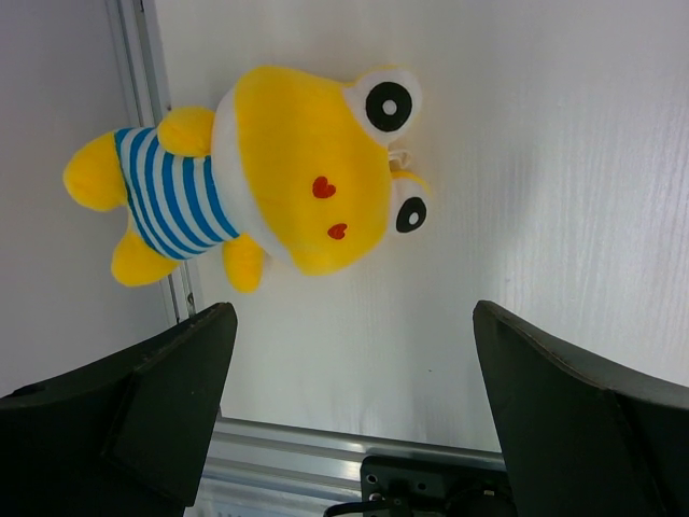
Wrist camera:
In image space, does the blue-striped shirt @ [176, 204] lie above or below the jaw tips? Above
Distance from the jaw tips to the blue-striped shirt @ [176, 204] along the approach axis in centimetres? 9.6 cm
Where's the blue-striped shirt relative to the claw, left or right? Left
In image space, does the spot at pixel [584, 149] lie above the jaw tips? Yes
